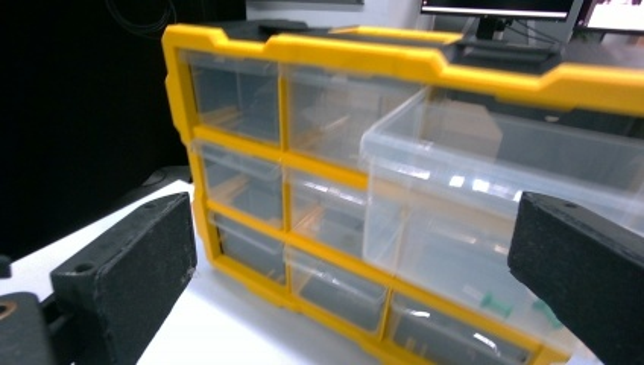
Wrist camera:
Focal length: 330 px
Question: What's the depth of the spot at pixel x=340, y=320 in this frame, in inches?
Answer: Close to 14.6 inches.

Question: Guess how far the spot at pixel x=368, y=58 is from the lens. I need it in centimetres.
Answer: Somewhere near 22.3 centimetres.

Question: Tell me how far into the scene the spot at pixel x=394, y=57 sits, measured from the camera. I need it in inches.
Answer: 8.4 inches or so.

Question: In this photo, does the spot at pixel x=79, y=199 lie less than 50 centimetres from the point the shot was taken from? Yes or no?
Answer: No.

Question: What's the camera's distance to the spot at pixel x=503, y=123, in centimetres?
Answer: 17.9 centimetres, roughly.

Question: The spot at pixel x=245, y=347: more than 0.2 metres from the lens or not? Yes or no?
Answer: Yes.

